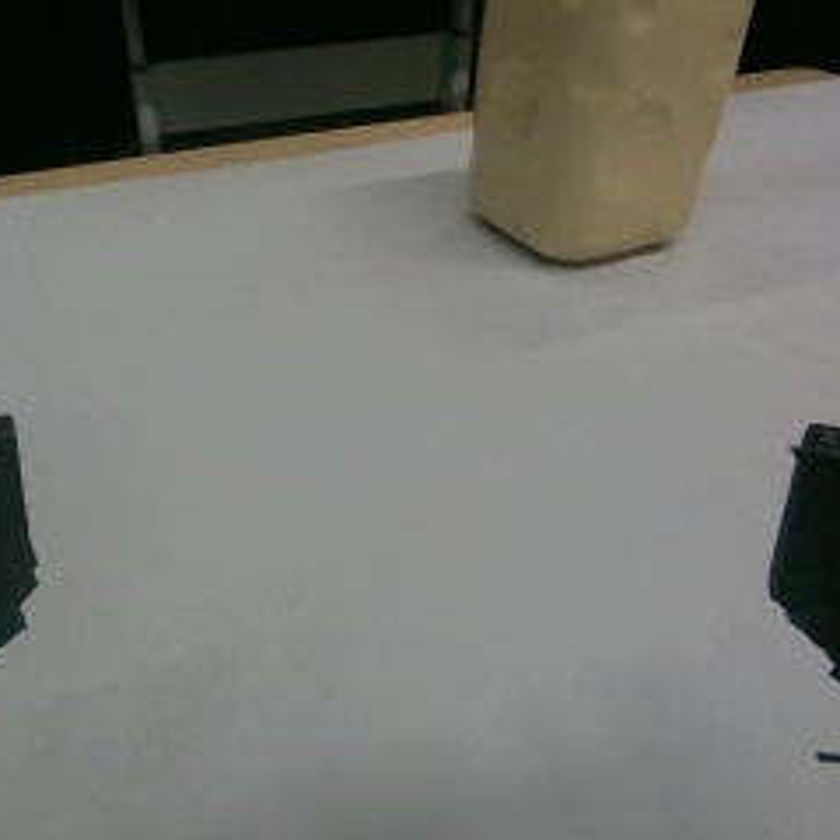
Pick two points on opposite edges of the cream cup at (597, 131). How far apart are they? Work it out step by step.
Actual span ≈ 9.8 cm
Edges: (474, 131), (715, 131)
Span in pixels = 715 − 474 = 241 px
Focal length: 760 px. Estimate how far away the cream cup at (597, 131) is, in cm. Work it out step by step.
Distance from the camera = focal length × actual span / span in pixels = 760 × 9.8 / 241 = 30.9 cm
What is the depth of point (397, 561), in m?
0.202
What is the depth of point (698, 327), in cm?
29.2
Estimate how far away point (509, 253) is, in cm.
34.3
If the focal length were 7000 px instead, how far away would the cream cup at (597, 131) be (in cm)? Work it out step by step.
Distance from the camera = focal length × actual span / span in pixels = 7000 × 9.8 / 241 = 284.6 cm
